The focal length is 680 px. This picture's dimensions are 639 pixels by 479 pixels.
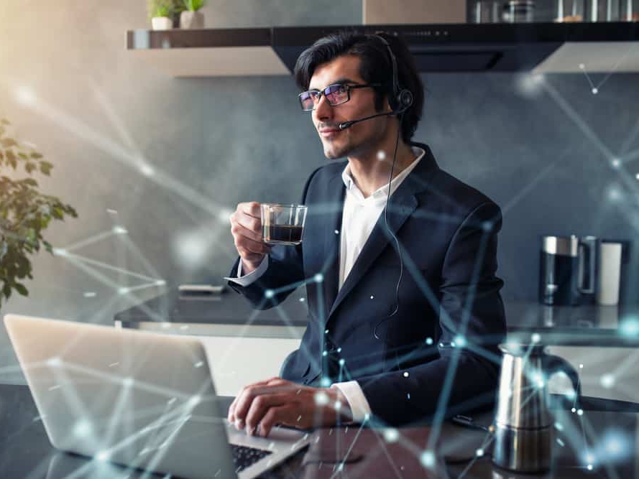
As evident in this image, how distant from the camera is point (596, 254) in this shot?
105 inches

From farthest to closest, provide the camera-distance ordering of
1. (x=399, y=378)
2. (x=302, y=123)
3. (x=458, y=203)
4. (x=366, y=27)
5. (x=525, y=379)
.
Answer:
(x=302, y=123) > (x=366, y=27) > (x=458, y=203) > (x=399, y=378) > (x=525, y=379)

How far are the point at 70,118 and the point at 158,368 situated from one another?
97.2 inches

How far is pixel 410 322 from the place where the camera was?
1642mm

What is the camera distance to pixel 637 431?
47.0 inches

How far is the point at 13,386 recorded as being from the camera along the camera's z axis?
146 centimetres

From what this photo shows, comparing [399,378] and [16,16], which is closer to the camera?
[399,378]

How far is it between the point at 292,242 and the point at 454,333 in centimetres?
40

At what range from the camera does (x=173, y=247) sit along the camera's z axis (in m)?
3.04

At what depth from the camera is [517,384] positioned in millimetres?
1045

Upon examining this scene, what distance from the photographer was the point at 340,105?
67.2 inches

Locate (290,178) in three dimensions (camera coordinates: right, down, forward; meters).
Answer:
(-0.13, -0.27, 2.98)

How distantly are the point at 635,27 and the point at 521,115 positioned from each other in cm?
68

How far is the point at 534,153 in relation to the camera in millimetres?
2859

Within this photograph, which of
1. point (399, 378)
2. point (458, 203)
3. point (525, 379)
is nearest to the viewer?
point (525, 379)

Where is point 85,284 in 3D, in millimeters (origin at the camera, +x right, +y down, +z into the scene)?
(-1066, 207, 3096)

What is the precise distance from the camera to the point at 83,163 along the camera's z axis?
306 cm

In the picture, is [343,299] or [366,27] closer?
[343,299]

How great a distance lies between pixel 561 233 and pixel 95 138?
6.79 feet

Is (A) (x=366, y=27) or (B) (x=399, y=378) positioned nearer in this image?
(B) (x=399, y=378)

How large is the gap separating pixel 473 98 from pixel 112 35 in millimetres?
1591

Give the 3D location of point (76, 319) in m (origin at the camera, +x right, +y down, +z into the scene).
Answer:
(-1.11, 0.36, 3.09)

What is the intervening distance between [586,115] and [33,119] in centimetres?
240
